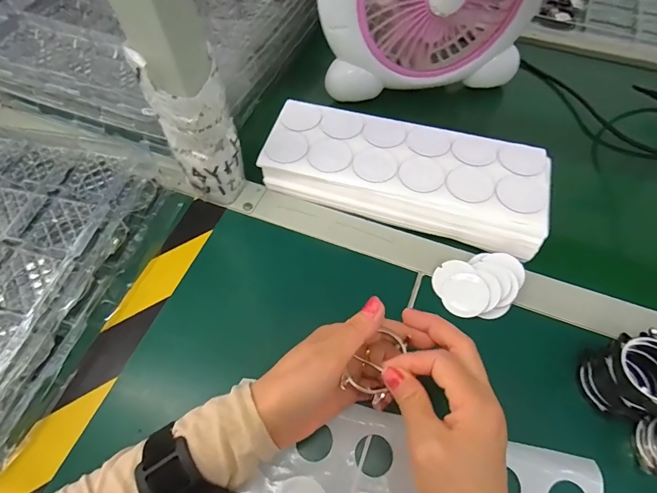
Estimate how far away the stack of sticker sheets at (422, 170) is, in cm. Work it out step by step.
Endpoints: (270, 131), (549, 209)
True size ≈ 30.2 cm
Apparent size = √((549 − 270)² + (209 − 131)²) = 290 px
Focal length ≈ 390 px
Distance from the camera = focal length × true size ÷ apparent size = 390 × 30.2 ÷ 290 = 40.6 cm
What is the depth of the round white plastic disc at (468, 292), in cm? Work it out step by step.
Endpoints: (440, 294), (490, 294)
True size ≈ 4.5 cm
Apparent size = 490 − 440 = 50 px
Distance from the camera = focal length × true size ÷ apparent size = 390 × 4.5 ÷ 50 = 35.1 cm
